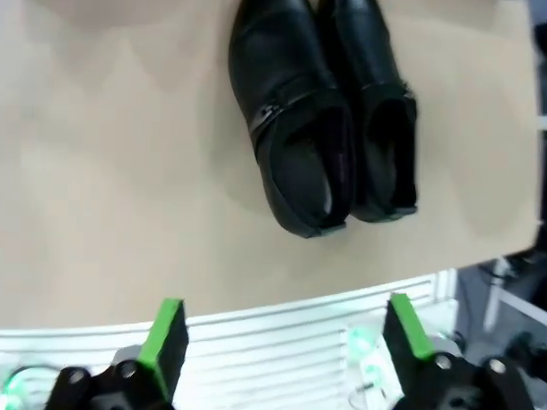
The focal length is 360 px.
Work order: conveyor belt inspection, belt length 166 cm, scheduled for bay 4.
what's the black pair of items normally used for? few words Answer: Wearing on the feet
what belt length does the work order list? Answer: The work order lists a belt length of 166 cm.
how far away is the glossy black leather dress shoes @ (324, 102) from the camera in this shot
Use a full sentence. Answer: The distance between the camera and the glossy black leather dress shoes @ (324, 102) comes out to 274 millimeters.
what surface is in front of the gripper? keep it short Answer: A plain beige tabletop
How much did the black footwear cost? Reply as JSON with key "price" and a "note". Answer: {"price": null, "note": "can't tell the price from the photo"}
